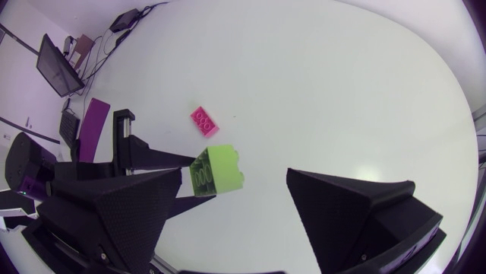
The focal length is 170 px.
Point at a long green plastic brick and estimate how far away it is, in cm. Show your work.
Location: (216, 176)
Edge pixels: (211, 146), (220, 192)
Size in pixels = sqrt((220 - 211)**2 + (192 - 146)**2) = 47 px
Physical size ~ 3.0 cm
Depth = focal length * physical size / size in pixels = 170 * 3.0 / 47 = 10.9 cm
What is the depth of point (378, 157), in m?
0.248
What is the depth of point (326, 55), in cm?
33.5
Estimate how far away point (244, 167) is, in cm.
32.4
